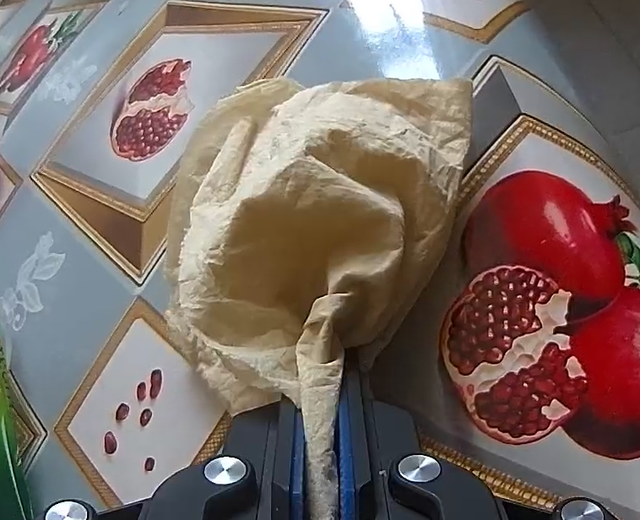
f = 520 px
### Work out how far the surface at (206, 88) is from the camera's viewpoint.
0.208 m

### At what distance from the camera does the surface at (150, 377) appear?
0.163 m

### how far away is the surface at (55, 295) from the camera in this shot
0.200 m

### Work out how far the surface at (19, 277) is from the camera's viewpoint.
0.218 m

### Please determine how far apart the surface at (19, 277) and the surface at (55, 295) are.
0.035 m

### From where this photo was taken, how far away is the surface at (537, 371)?
0.111 m

